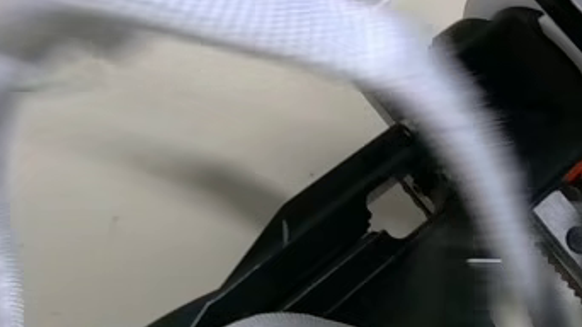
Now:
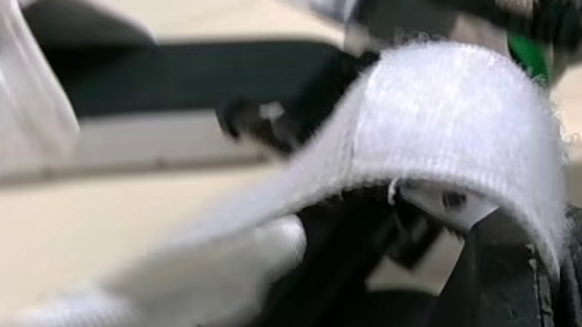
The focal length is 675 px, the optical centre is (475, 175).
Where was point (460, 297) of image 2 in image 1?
on the gripper
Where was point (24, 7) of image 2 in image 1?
out of view
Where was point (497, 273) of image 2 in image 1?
on the gripper
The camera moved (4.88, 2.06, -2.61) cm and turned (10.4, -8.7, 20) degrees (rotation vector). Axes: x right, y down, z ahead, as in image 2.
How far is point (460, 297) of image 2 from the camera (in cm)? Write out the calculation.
In image 1: it moves with the camera, so can't triangulate
Depth by eye ~ 7.2 cm
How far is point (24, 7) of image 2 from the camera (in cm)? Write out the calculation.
In image 1: out of view, so can't triangulate
Depth by eye ~ 29.4 cm
